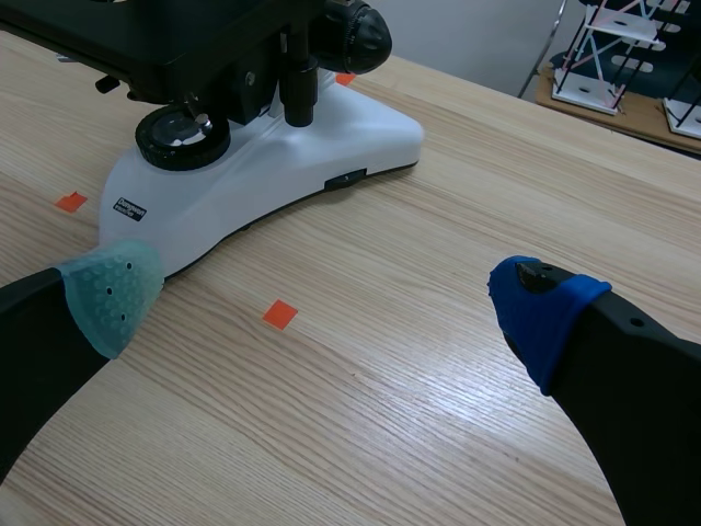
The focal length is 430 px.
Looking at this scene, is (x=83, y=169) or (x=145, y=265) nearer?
(x=145, y=265)

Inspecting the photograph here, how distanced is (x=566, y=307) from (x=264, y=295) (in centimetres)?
26.8

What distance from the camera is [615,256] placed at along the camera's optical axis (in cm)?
38.6

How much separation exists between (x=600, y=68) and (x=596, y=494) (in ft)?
3.823

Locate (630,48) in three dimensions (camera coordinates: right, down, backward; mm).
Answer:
(683, -531, -1057)

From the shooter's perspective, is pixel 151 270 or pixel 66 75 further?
pixel 66 75

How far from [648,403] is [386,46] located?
31.7cm

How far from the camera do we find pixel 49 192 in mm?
370

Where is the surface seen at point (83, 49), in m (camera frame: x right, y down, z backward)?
(-0.119, -0.092, -0.184)

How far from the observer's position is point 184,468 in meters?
0.256

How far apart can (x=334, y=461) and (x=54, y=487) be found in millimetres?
162

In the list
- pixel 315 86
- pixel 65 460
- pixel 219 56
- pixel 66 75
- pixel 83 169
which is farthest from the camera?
pixel 66 75

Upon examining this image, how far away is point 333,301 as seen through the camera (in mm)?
333

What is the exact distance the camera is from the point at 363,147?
0.374 meters

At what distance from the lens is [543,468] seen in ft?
0.904

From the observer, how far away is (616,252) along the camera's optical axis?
38.9 cm

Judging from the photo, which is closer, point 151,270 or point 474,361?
point 151,270

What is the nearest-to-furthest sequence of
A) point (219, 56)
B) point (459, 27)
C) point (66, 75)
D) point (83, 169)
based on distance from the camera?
1. point (219, 56)
2. point (83, 169)
3. point (66, 75)
4. point (459, 27)

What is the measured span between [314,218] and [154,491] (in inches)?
9.13

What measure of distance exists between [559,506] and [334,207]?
279 mm

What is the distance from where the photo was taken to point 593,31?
1026 mm

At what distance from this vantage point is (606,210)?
1.376ft

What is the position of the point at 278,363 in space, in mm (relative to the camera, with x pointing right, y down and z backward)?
(-55, 72, -300)
